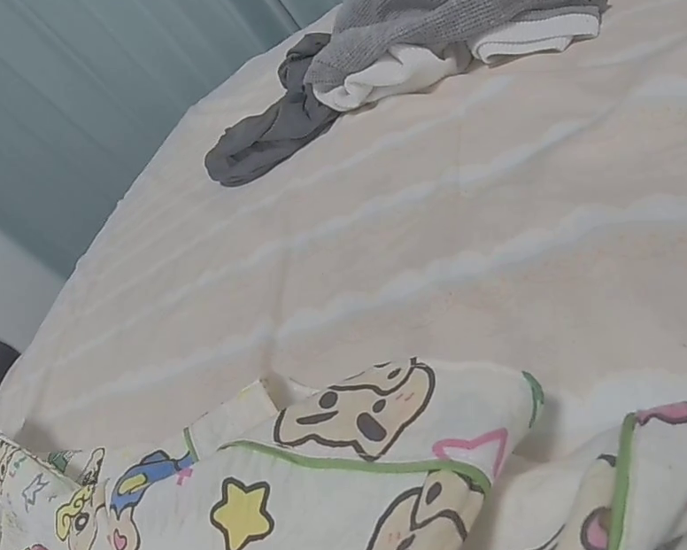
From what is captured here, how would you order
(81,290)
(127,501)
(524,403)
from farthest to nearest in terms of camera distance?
(81,290) > (127,501) > (524,403)

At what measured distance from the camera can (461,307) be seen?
17.2cm

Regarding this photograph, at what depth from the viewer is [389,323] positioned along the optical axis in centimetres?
19.0

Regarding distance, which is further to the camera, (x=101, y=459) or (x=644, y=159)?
(x=101, y=459)

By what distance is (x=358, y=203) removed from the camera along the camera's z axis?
0.282 m

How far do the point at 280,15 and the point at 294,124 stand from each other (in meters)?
1.247

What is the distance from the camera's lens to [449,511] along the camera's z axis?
8.1cm

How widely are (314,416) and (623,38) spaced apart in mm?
297

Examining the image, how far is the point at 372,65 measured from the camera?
36.8 cm

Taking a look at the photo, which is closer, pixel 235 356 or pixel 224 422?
pixel 224 422

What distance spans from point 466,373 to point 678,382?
0.198ft

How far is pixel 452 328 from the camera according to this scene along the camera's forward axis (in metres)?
0.167

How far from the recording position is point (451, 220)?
21.5 cm

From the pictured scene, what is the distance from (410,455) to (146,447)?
183 mm

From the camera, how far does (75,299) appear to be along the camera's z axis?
2.120 feet

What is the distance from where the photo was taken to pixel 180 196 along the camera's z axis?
60.4 centimetres

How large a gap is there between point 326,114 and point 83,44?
5.190 feet

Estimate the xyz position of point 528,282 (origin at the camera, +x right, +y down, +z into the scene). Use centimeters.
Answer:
(6.7, 0.1, 16.1)

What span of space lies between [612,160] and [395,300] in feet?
0.365

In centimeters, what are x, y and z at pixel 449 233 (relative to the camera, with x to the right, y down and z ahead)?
(4.7, -2.0, 20.9)

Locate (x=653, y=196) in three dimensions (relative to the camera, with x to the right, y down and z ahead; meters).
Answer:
(0.114, -0.036, 0.155)

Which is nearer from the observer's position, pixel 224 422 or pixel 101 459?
pixel 224 422

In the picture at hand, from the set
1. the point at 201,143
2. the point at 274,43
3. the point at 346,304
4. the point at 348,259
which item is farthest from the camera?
the point at 274,43
